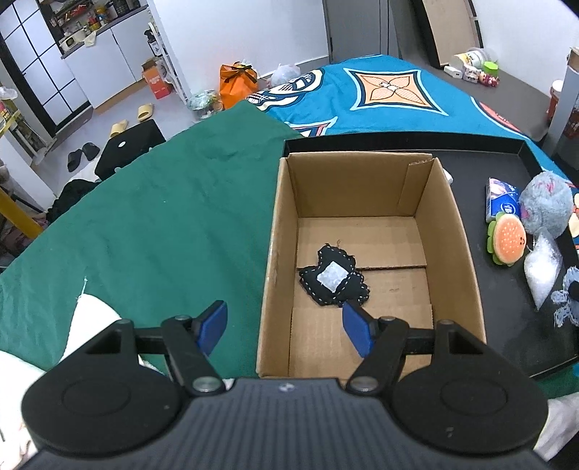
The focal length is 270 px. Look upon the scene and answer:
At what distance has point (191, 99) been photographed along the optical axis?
45.41 inches

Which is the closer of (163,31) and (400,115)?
(400,115)

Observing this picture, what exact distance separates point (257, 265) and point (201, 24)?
1314mm

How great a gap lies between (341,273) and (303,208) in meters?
0.089

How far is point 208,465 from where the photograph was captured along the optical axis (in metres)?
0.034

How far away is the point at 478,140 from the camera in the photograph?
312 millimetres

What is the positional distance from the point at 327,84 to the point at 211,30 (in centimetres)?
98.9

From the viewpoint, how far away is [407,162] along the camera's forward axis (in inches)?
9.08

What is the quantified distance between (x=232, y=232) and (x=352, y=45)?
57.15 inches

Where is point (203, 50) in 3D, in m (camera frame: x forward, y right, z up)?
(1.058, -0.408, 0.955)

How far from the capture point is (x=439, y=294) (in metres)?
0.213

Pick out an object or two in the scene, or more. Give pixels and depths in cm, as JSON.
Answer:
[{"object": "black stitched cushion", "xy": [335, 280], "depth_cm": 24.6}, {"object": "cardboard box", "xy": [467, 253], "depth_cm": 16.5}]

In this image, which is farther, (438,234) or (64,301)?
(64,301)

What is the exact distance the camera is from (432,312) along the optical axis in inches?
8.87

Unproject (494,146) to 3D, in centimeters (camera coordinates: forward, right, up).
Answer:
(31.1, 33.3, 15.0)

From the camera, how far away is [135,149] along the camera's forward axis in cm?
90.8

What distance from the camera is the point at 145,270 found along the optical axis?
1.093 feet

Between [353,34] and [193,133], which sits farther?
[353,34]
